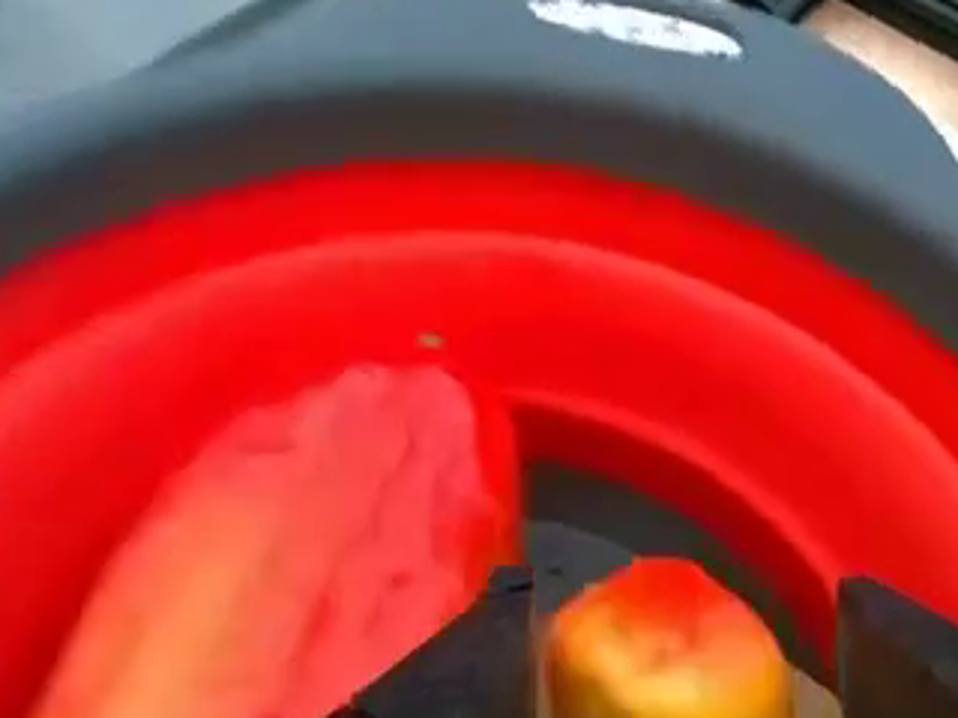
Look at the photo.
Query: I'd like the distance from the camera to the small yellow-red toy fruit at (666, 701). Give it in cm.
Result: 12
